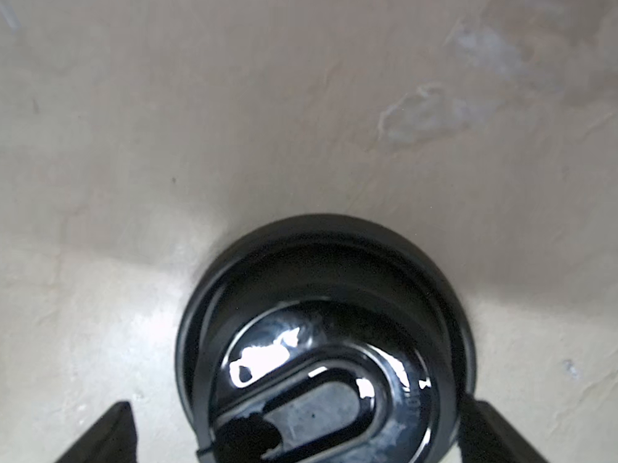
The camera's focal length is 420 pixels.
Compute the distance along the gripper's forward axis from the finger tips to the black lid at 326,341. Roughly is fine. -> Approx. 0.02 m.
